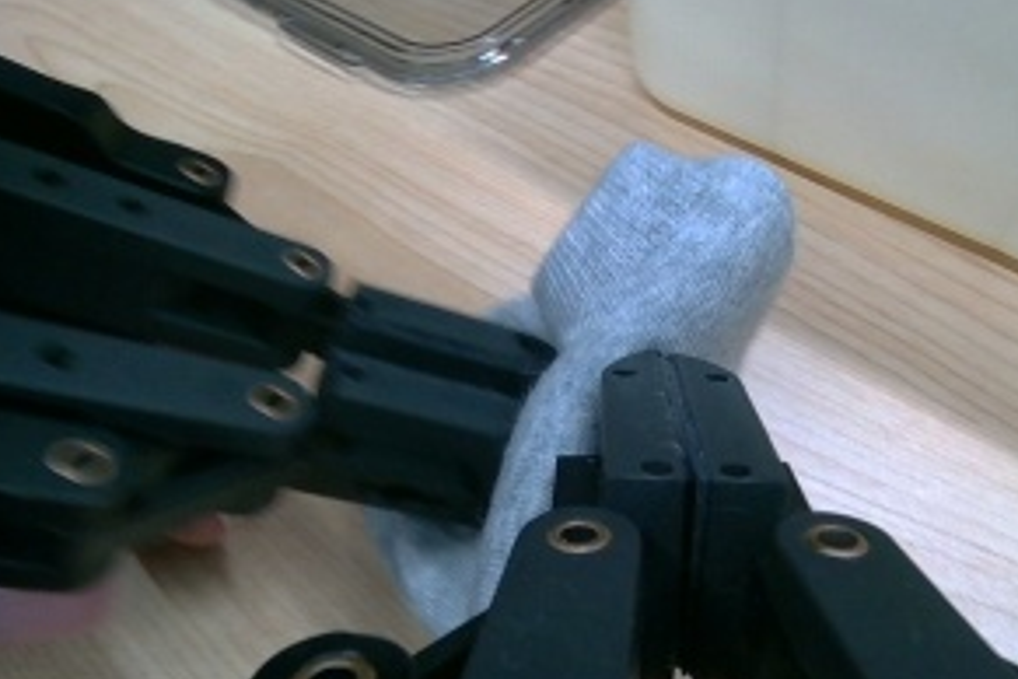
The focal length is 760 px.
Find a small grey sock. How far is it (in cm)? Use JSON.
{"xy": [659, 274], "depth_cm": 9.4}
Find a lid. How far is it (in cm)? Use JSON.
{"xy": [435, 29], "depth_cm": 23.8}
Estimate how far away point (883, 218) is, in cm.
17.9
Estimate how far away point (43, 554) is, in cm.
8.5
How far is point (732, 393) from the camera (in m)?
0.087
